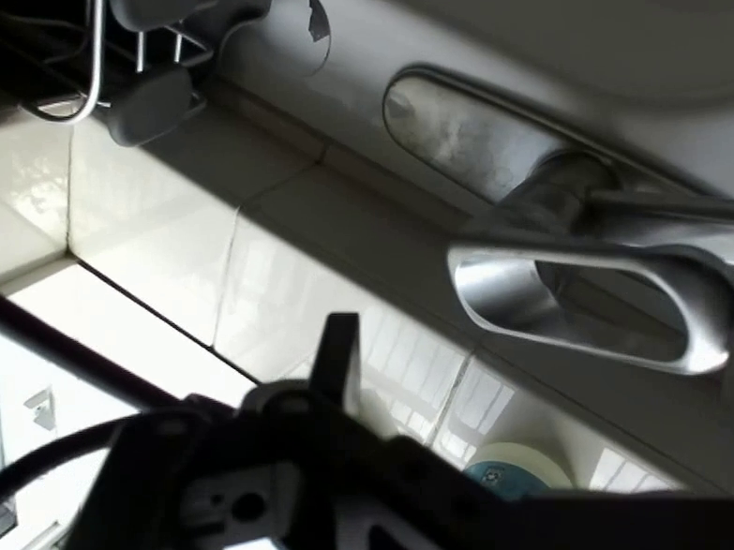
1. When you look at this picture and think about how far things are from the camera, which would you say is nearer, the surface at x=329, y=230 or the handle at x=706, y=314?
The handle at x=706, y=314
2. Need depth of the surface at x=694, y=549 from the camera. In cm, please.
~8.4 cm
3. distance camera the surface at x=503, y=544
In cm, please.
~7.5 cm
4. Which is more close to camera, the surface at x=177, y=170 or the surface at x=580, y=453?
The surface at x=580, y=453
5. Find the distance between the handle at x=706, y=314 and the surface at x=503, y=544. In cm, please.
~15.4 cm
